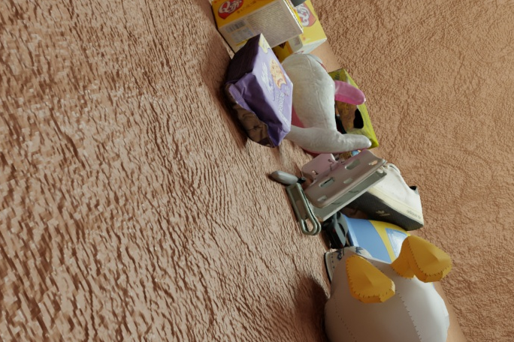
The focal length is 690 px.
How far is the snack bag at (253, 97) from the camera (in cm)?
90.5
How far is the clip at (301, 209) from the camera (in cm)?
93.5
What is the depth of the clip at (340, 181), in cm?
106.1
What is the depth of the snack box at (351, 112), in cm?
125.8
